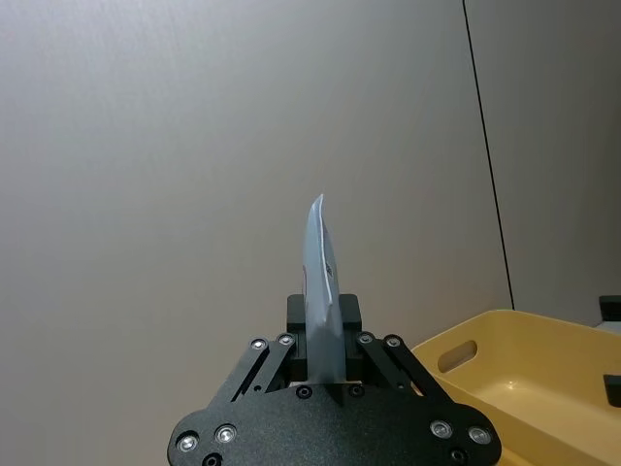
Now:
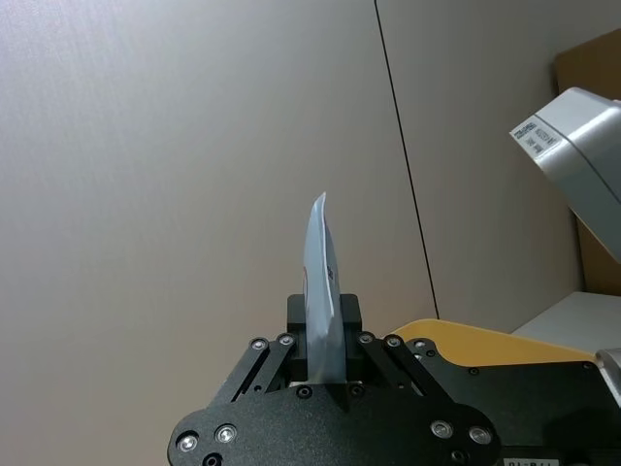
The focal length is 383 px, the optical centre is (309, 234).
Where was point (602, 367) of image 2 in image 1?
out of view
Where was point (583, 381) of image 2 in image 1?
out of view
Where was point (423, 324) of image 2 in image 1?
[496, 315]
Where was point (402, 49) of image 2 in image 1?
[486, 25]
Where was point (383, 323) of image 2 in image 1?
[456, 312]
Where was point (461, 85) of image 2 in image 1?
[548, 64]
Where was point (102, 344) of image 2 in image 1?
[193, 317]
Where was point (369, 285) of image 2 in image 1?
[443, 272]
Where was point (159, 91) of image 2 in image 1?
[247, 75]
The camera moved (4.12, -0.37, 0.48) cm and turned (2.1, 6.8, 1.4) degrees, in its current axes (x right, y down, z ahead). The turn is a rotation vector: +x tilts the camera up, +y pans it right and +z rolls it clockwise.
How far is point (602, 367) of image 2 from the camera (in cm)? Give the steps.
Match in image 1: out of view, so can't triangulate
Depth by eye ≈ 17.0 cm
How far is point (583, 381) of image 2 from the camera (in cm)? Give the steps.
Match in image 1: out of view, so can't triangulate
Depth by eye ≈ 16.8 cm
